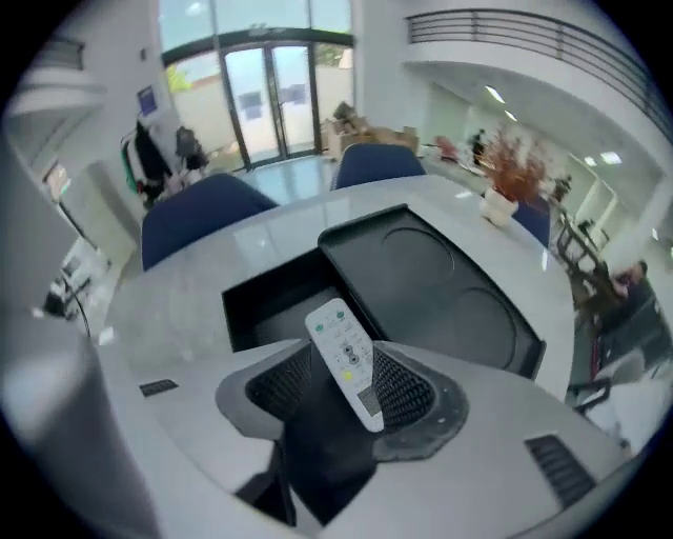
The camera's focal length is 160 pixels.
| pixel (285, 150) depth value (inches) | 114.4 |
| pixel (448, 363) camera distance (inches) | 2.5 |
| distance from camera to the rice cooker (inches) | Not in frame. |
